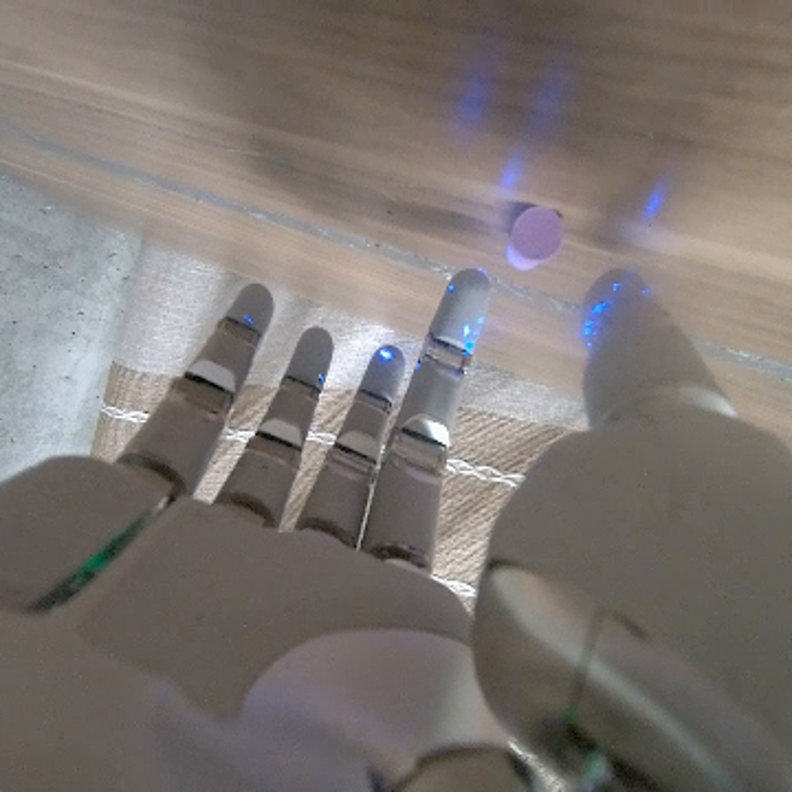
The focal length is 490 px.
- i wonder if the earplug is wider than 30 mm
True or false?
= false
